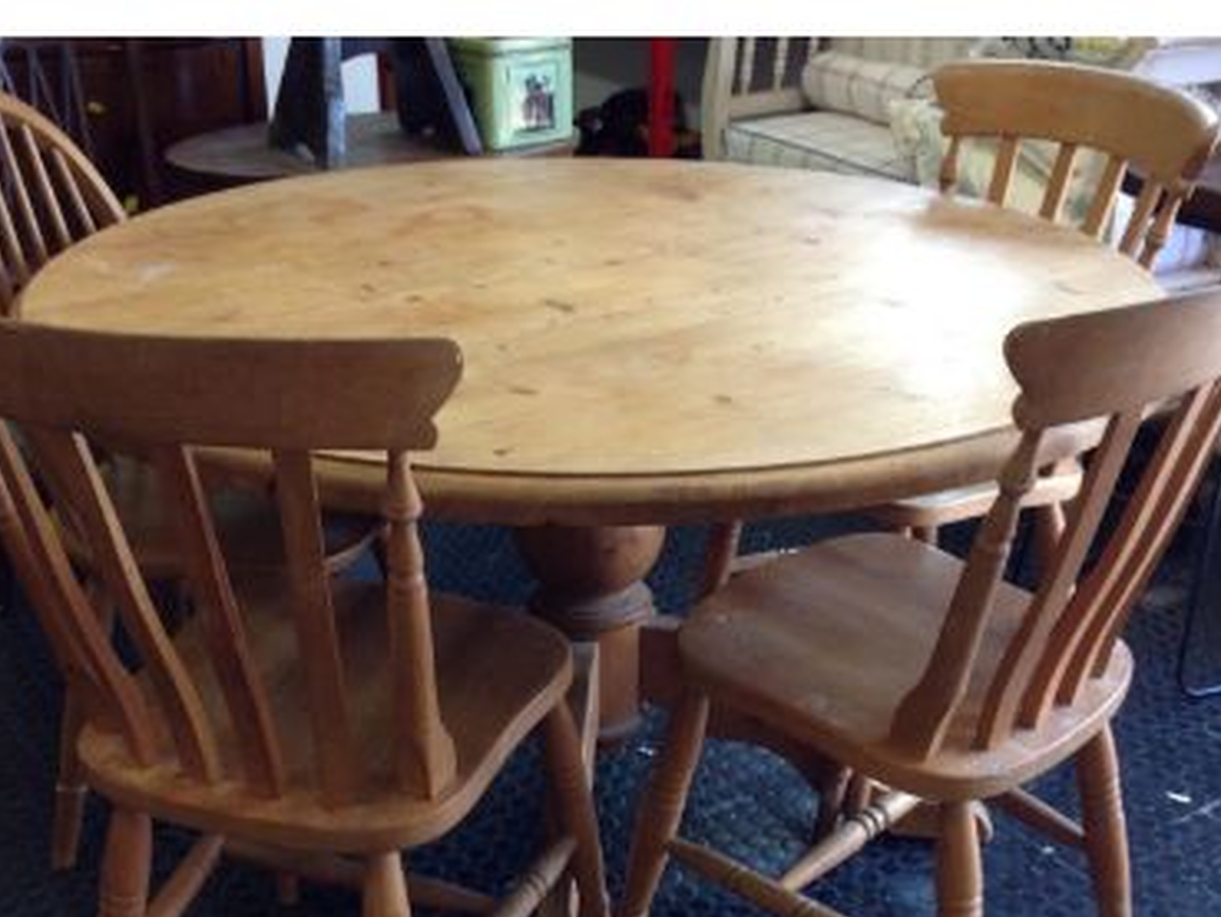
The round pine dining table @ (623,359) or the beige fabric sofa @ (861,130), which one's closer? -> Pretty sure it's the round pine dining table.
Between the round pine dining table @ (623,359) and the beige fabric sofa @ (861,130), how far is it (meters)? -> The distance is about 2.000 m.
